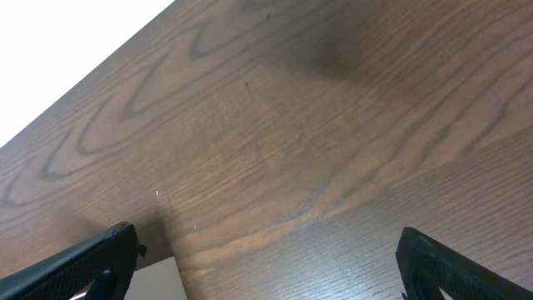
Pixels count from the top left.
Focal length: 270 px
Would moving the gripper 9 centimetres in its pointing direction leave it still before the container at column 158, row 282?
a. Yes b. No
a
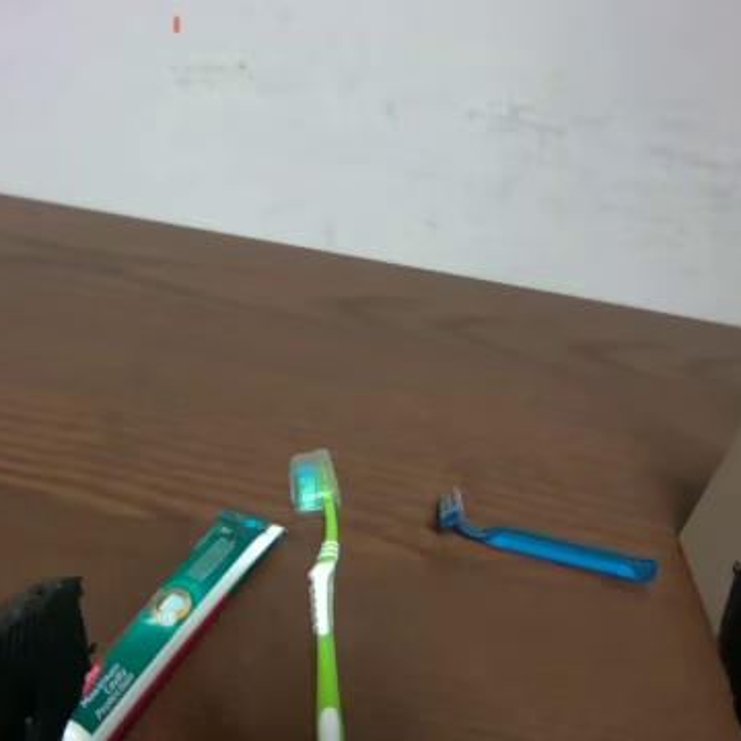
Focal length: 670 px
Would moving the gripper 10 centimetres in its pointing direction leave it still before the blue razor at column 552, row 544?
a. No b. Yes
b
